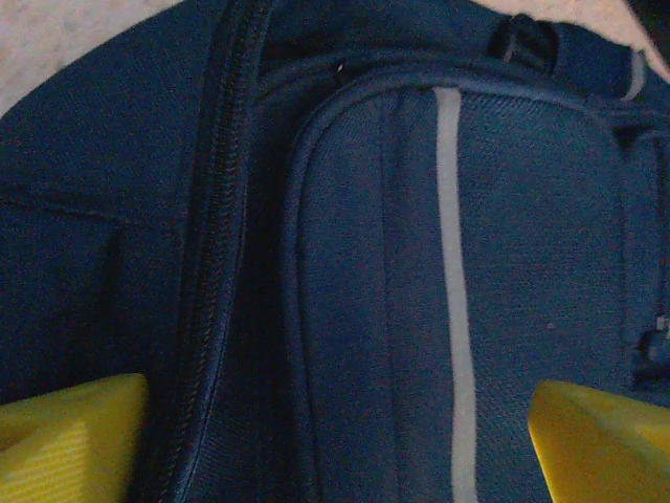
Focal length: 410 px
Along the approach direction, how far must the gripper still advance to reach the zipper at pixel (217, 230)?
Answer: 1.7 centimetres
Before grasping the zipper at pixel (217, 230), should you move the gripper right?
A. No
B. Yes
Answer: A
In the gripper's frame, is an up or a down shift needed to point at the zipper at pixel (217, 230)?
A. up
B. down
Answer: A
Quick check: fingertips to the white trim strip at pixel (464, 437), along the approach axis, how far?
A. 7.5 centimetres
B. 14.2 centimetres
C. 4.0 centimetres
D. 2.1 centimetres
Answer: D
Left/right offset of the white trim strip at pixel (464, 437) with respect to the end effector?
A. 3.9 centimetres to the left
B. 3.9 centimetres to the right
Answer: B
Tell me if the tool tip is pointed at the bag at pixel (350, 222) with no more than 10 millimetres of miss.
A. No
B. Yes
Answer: A
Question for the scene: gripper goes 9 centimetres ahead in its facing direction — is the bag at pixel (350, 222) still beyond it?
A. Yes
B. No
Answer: B
